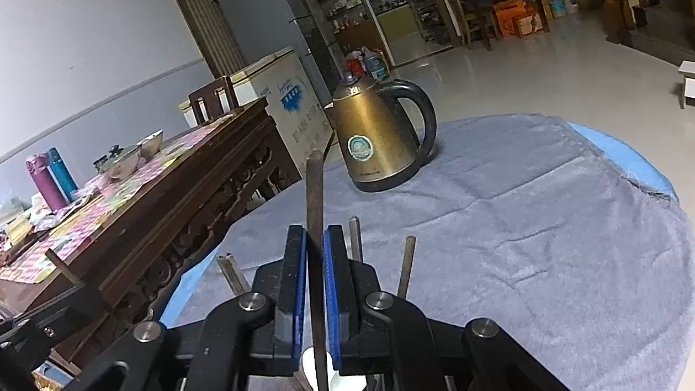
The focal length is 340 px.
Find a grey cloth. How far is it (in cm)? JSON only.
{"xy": [536, 236], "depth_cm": 36.3}
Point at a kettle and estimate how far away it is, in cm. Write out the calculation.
Location: (382, 152)
Endpoints: (367, 76), (406, 180)
Size in the image = √((406 − 367)² + (180 − 76)²) = 111 px
Actual size ≈ 21.6 cm
Distance from the camera = focal length × actual size ÷ size in the image = 340 × 21.6 ÷ 111 = 66.2 cm
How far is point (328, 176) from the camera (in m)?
0.836
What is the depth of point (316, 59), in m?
3.151
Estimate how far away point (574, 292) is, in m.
0.260
